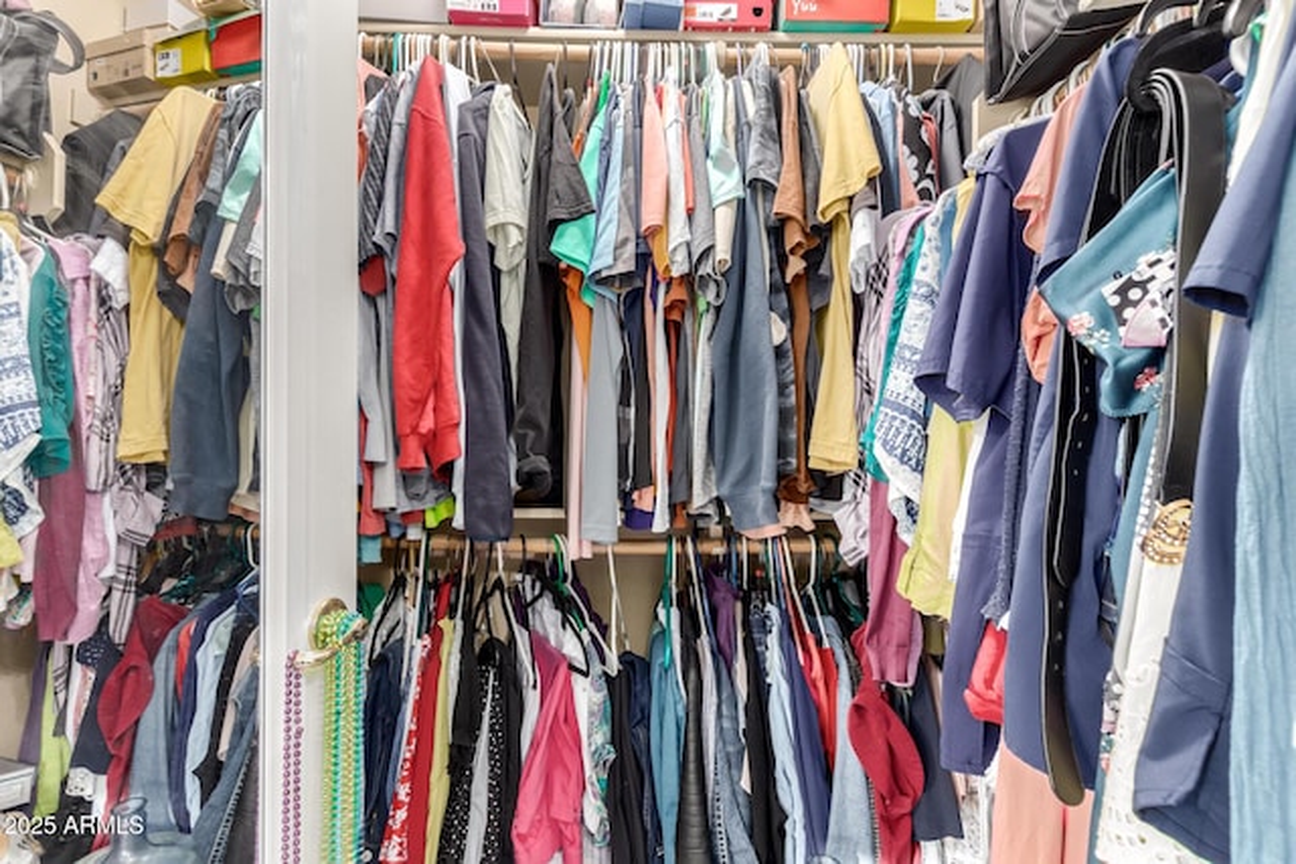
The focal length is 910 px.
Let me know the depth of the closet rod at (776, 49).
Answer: 161.3 cm
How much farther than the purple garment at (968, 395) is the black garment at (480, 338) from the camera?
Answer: 43.5 cm
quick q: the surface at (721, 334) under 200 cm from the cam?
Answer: Yes
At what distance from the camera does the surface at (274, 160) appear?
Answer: 81.9 cm
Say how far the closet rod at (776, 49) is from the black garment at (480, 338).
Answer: 74.2 cm
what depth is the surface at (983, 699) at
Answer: 99.5 cm
